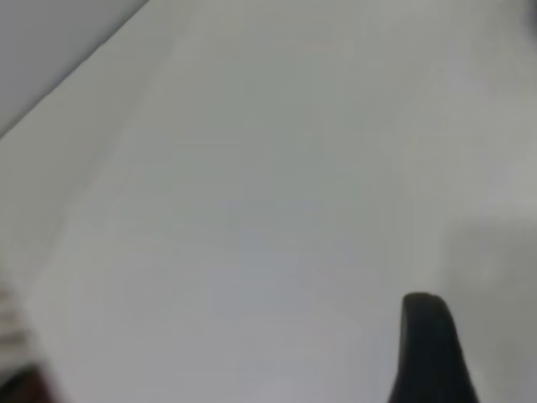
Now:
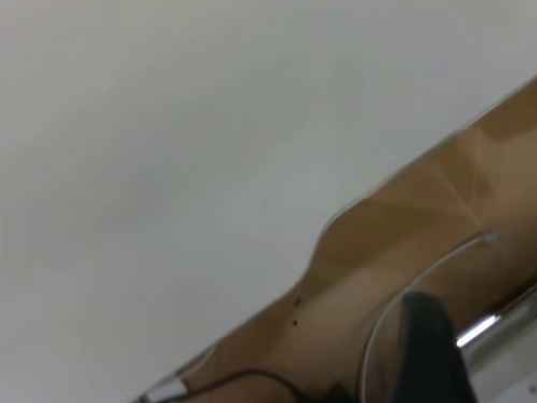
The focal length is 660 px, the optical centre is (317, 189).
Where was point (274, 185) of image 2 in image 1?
out of view
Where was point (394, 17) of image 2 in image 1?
out of view
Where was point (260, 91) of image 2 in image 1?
out of view
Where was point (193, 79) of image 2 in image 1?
[511, 299]
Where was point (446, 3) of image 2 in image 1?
out of view
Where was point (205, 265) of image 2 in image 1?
out of view
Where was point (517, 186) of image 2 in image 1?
out of view
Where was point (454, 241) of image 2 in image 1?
out of view
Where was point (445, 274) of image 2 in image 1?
out of view
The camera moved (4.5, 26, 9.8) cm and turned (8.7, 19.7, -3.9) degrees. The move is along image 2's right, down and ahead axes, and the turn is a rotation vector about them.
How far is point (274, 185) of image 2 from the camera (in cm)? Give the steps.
In image 1: out of view, so can't triangulate
Estimated depth ≈ 44.6 cm
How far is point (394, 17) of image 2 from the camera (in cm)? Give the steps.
In image 1: out of view, so can't triangulate
Estimated depth ≈ 47.5 cm
